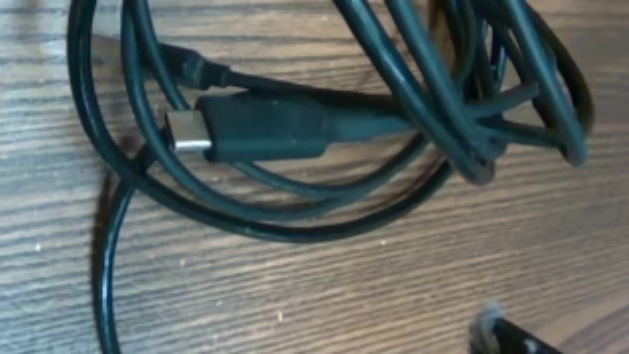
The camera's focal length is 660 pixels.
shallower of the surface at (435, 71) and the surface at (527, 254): The surface at (435, 71).
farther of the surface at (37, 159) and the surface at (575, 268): The surface at (575, 268).
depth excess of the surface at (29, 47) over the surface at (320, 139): 3.1 cm.
